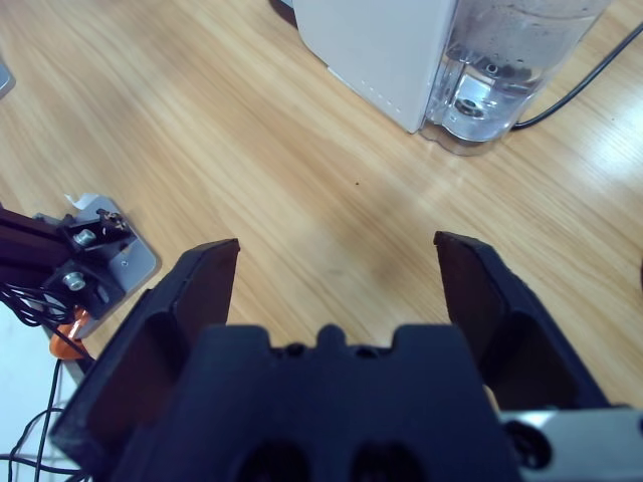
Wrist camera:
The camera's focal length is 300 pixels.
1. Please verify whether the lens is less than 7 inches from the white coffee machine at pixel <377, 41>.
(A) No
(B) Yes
A
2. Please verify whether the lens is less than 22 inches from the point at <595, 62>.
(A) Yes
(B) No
A
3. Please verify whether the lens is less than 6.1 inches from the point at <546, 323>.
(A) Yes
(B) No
A
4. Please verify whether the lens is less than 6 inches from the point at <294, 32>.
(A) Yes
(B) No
B
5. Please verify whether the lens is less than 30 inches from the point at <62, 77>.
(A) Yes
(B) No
A
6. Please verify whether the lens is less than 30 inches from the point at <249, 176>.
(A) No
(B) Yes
B
